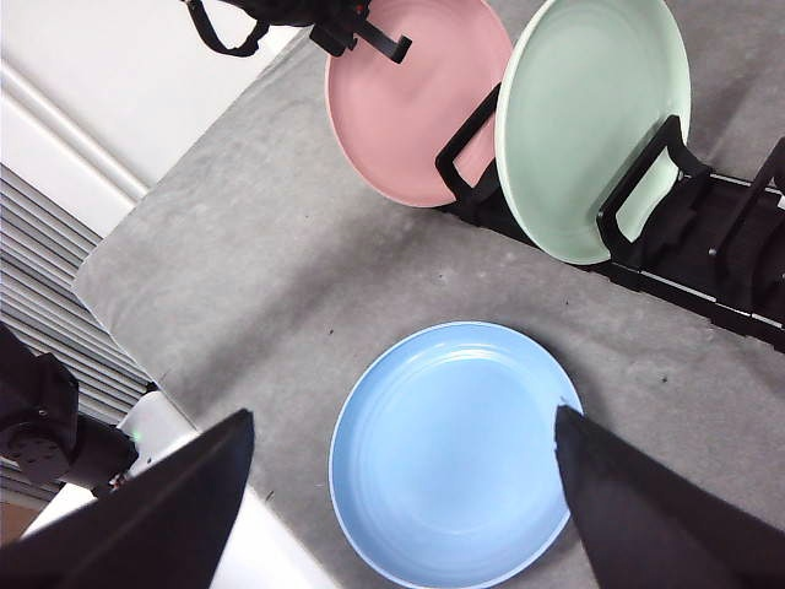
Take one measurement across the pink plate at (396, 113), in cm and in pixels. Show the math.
True size ≈ 14.6 cm
Opposite edges: (331, 58), (470, 113)
Apparent size = √((470 − 331)² + (113 − 58)²) = 149 px
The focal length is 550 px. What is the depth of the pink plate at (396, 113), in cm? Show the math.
Depth = focal length × true size ÷ apparent size = 550 × 14.6 ÷ 149 = 53.9 cm
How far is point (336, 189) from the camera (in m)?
0.67
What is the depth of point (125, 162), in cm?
148.9
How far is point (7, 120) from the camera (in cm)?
127.4
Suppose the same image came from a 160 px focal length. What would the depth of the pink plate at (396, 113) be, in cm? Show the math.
Depth = focal length × true size ÷ apparent size = 160 × 14.6 ÷ 149 = 15.7 cm
